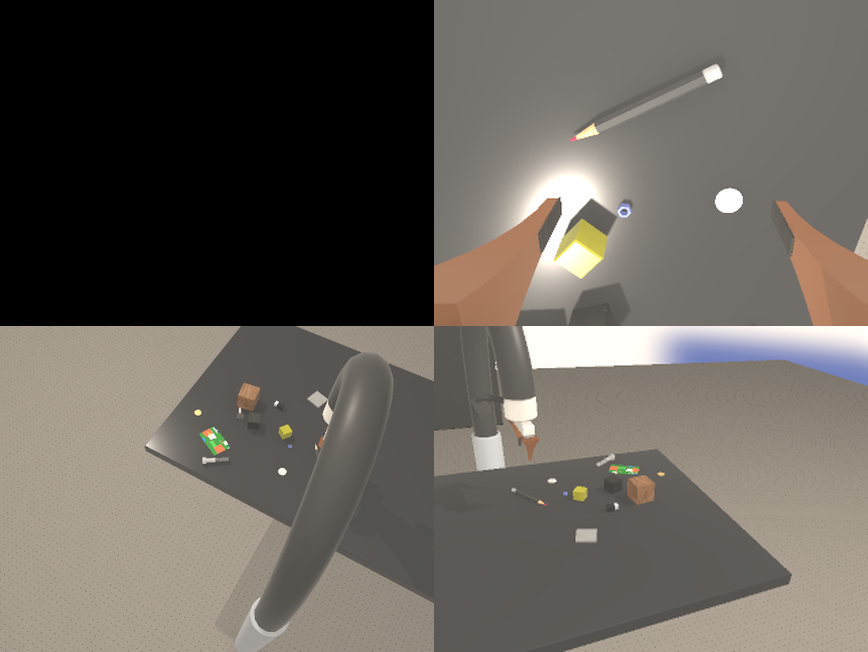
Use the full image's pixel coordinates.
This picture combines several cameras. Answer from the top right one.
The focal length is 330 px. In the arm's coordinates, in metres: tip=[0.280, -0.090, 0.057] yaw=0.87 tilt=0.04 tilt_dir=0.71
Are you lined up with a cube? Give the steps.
Cube: pixel (592, 322)
Where the gripper would land: (660, 110)
Offset right in the image ~ -0.059 m
Offset up in the image ~ -0.189 m
Image right, in the arm's axes = (cos(yaw), sin(yaw)) = (cos(0.87), sin(0.87)) = (0.645, 0.764)
Image up, in the arm's axes = (-sin(yaw), cos(yaw)) = (-0.764, 0.645)
Move = offset right * image right + offset up * image up = -0.059 * (0.645, 0.764) + (-0.189) * (-0.764, 0.645) = (0.106, -0.167) m
New position = tip + move = (0.280, -0.090) + (0.106, -0.167) = (0.386, -0.257) m
Distance to move = sqrt(0.106**2 + (-0.167)**2) = 0.198 m
Lined up (within 0.02 m)? 0.198 >= 0.02, so no
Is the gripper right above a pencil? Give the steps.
Pencil: pixel (652, 101)
Where the gripper would land: (660, 110)
Offset right in the image ~ -0.007 m
Offset up in the image ~ 0.010 m
Image right, in the arm's axes = (cos(yaw), sin(yaw)) = (cos(0.87), sin(0.87)) = (0.645, 0.764)
Image up, in the arm's axes = (-sin(yaw), cos(yaw)) = (-0.764, 0.645)
Move = offset right * image right + offset up * image up = -0.007 * (0.645, 0.764) + 0.010 * (-0.764, 0.645) = (-0.012, 0.001) m
New position = tip + move = (0.280, -0.090) + (-0.012, 0.001) = (0.268, -0.089) m
Distance to move = sqrt((-0.012)**2 + 0.001**2) = 0.012 m
Lined up (within 0.02 m)? 0.012 < 0.02, so yes
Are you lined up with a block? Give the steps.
Block: pixel (581, 248)
Where the gripper would land: (660, 110)
Offset right in the image ~ -0.060 m
Offset up in the image ~ -0.101 m
Image right, in the arm's axes = (cos(yaw), sin(yaw)) = (cos(0.87), sin(0.87)) = (0.645, 0.764)
Image up, in the arm's axes = (-sin(yaw), cos(yaw)) = (-0.764, 0.645)
Move = offset right * image right + offset up * image up = -0.060 * (0.645, 0.764) + (-0.101) * (-0.764, 0.645) = (0.038, -0.111) m
New position = tip + move = (0.280, -0.090) + (0.038, -0.111) = (0.318, -0.201) m
Distance to move = sqrt(0.038**2 + (-0.111)**2) = 0.117 m
Lined up (within 0.02 m)? 0.117 >= 0.02, so no
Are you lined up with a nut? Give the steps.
Nut: pixel (624, 207)
Where the gripper would land: (660, 110)
Offset right in the image ~ -0.029 m
Offset up in the image ~ -0.081 m
Image right, in the arm's axes = (cos(yaw), sin(yaw)) = (cos(0.87), sin(0.87)) = (0.645, 0.764)
Image up, in the arm's axes = (-sin(yaw), cos(yaw)) = (-0.764, 0.645)
Move = offset right * image right + offset up * image up = -0.029 * (0.645, 0.764) + (-0.081) * (-0.764, 0.645) = (0.043, -0.074) m
New position = tip + move = (0.280, -0.090) + (0.043, -0.074) = (0.323, -0.164) m
Distance to move = sqrt(0.043**2 + (-0.074)**2) = 0.086 m
Lined up (within 0.02 m)? 0.086 >= 0.02, so no
